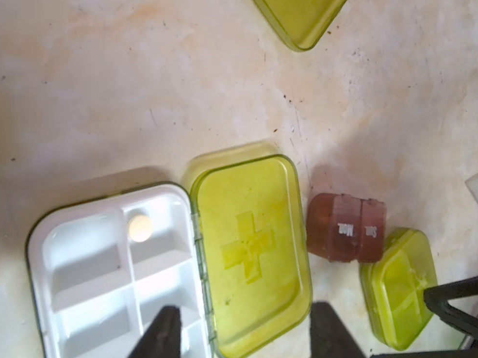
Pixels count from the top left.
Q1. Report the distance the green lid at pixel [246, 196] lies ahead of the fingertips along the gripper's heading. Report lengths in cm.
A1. Around 9.4 cm.

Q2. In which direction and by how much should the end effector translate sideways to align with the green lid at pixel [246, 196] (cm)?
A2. 0.3 cm to the right.

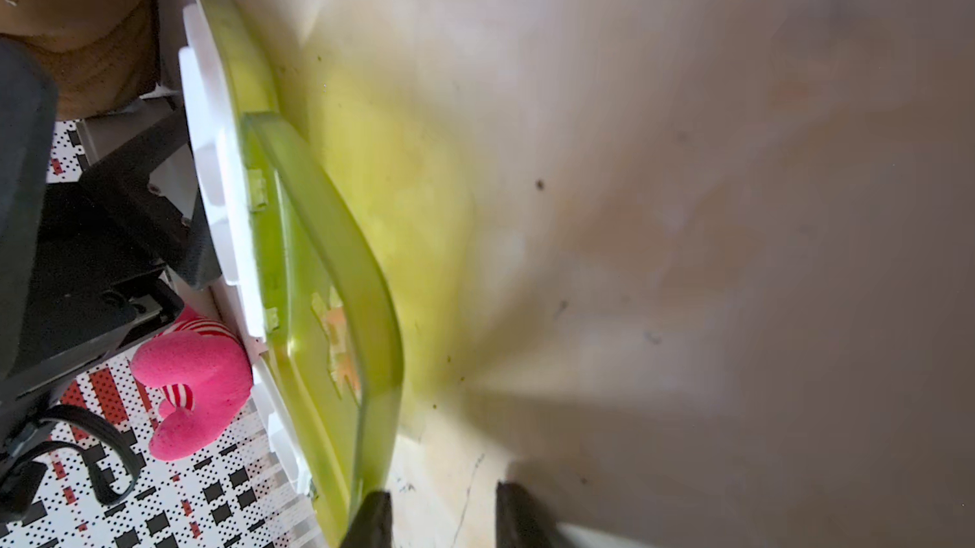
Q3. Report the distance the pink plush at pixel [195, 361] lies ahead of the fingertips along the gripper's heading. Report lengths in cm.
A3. Around 21.1 cm.

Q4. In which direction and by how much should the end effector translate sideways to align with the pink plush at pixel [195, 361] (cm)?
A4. 19.1 cm to the left.

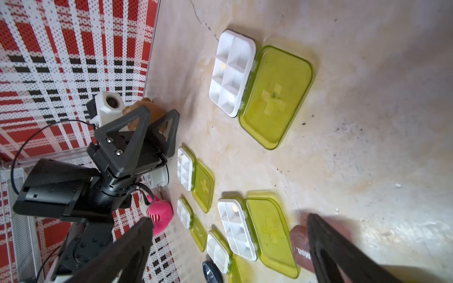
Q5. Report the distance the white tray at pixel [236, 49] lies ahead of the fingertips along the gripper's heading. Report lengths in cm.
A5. Around 15.9 cm.

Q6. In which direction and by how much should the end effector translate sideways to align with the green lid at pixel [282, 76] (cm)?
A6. 5.9 cm to the right.

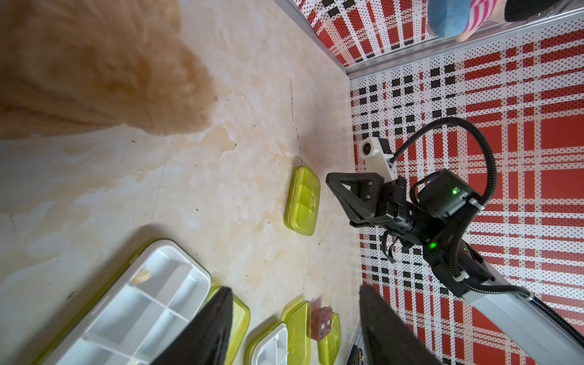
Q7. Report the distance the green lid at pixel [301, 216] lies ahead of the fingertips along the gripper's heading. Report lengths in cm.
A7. Around 19.1 cm.

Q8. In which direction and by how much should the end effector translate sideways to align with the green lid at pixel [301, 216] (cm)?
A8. 1.1 cm to the right.

